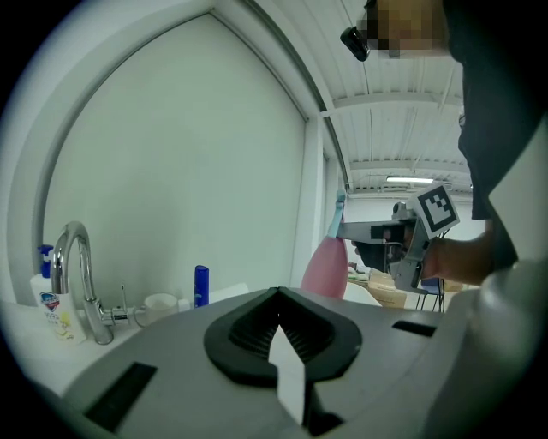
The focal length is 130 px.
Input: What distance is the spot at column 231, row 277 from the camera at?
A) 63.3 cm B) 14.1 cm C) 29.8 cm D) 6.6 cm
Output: A
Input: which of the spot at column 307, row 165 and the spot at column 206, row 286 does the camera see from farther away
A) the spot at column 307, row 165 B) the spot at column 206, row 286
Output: A
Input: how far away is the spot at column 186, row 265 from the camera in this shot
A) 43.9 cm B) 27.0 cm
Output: A
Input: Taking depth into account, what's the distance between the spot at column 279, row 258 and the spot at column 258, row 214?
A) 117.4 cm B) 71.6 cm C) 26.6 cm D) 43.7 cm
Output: D
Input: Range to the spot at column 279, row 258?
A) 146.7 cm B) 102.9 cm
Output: B
